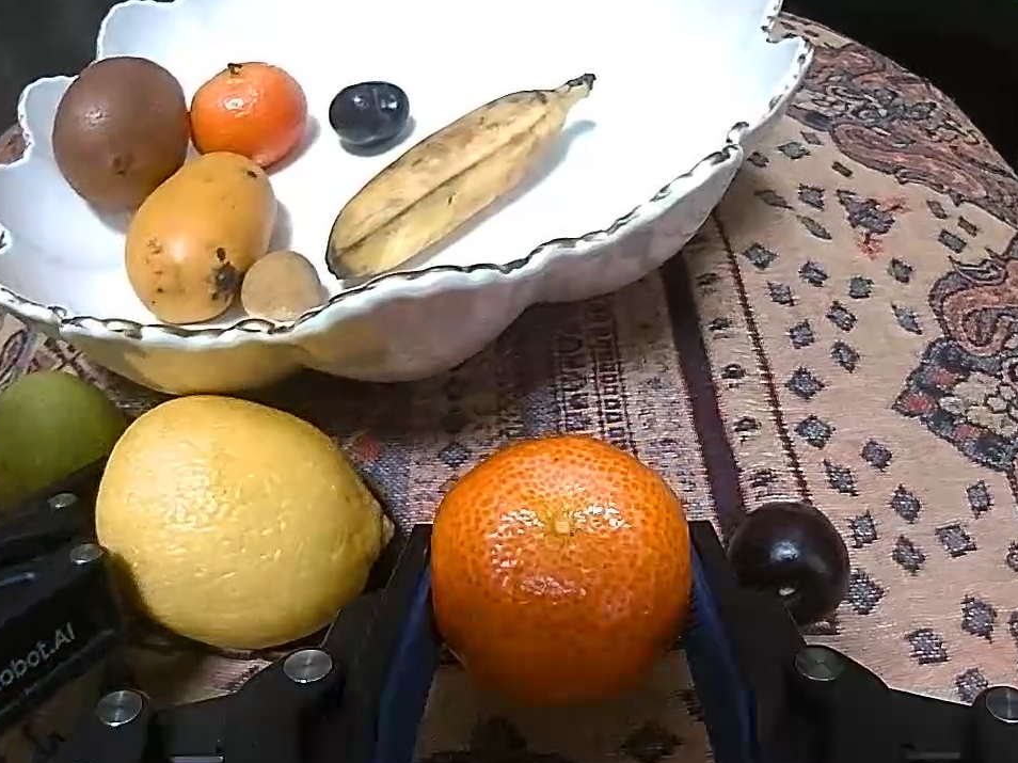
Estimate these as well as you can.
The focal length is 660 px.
Relative to the mango, tell me if the orange located at x=559, y=544 is right or left in the image.
right
To land on the white scalloped bowl located at x=471, y=0, should the orange located at x=559, y=544 move up or down on screen?
up
Is the orange located at x=559, y=544 too wide for gripper fingers that max out at 3.3 inches? Return a boolean.
false
If the white scalloped bowl located at x=471, y=0 stays put, which way does the mango go to reach it, right or left?
right
Is the mango down or up from the orange located at x=559, y=544, going by the image?
up
